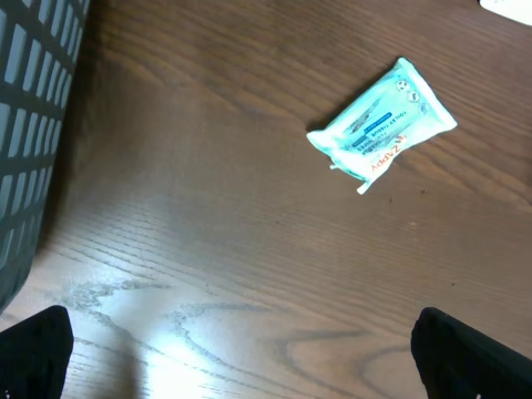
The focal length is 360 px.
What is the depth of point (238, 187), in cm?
35.5
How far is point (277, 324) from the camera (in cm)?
37.9
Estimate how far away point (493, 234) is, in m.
0.414
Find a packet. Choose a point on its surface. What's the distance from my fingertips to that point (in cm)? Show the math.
Where the fingertips would meet: pixel (235, 327), depth: about 9.5 cm
Packet: pixel (398, 115), depth: about 34.1 cm
Forward = object depth - fingertip depth = 34.1 - 9.5 = 24.6 cm
Right of the fingertips: about 15.2 cm
Down from the fingertips: about -11.4 cm
Straight-line distance = sqrt(forward^2 + right^2 + down^2) = sqrt(24.6^2 + 15.2^2 + (-11.4)^2) = 31.1 cm
